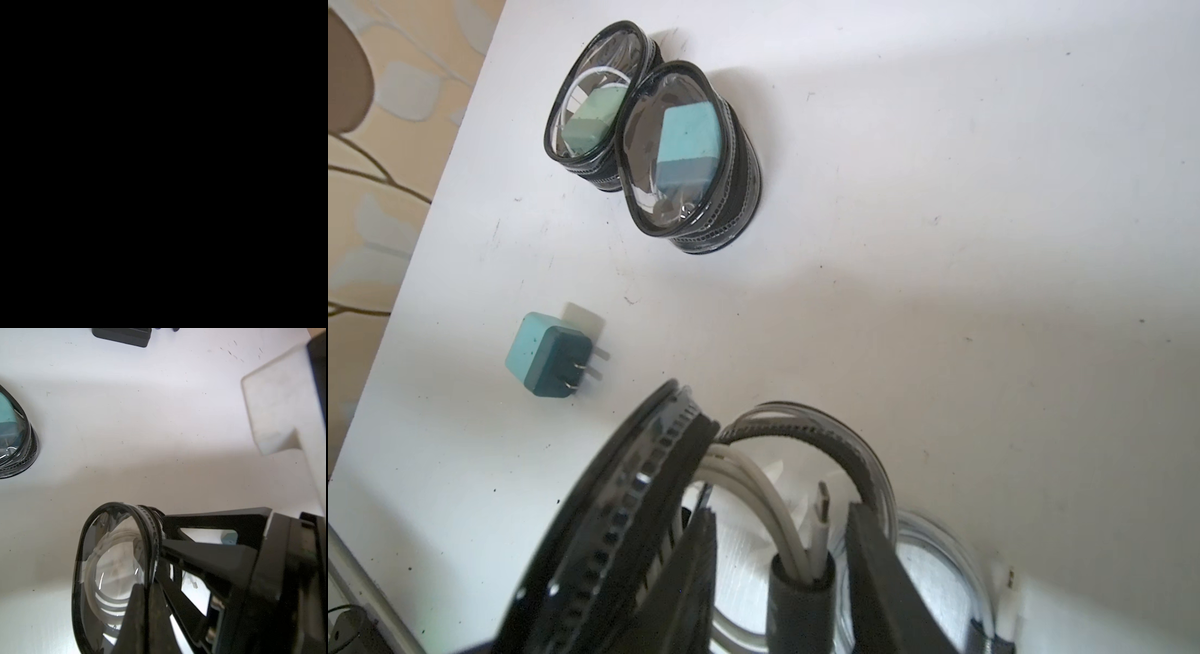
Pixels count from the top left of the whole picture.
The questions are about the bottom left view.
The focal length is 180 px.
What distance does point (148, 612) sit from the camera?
0.075 metres

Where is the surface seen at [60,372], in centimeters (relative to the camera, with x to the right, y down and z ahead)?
(-13.5, -14.6, 22.7)

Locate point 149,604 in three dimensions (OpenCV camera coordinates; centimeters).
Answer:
(-0.6, 4.5, 7.8)

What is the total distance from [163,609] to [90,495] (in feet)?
0.528

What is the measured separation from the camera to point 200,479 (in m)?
0.272

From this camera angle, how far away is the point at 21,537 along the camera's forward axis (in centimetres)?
17.0

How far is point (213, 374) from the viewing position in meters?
0.340

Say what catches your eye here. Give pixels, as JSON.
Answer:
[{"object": "unzipped pouch", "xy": [112, 568]}]

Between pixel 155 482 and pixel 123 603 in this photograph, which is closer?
pixel 123 603

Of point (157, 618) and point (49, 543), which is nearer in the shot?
point (157, 618)

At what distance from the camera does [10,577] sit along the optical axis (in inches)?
6.29

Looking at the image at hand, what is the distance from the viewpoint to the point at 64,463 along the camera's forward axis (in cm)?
20.2

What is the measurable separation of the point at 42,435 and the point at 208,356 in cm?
31.8

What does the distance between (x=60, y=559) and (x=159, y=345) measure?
13.33 inches

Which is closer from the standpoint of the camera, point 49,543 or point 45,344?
point 49,543

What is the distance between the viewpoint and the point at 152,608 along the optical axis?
0.075 m

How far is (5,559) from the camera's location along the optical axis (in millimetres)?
161

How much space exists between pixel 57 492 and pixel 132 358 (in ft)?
0.733
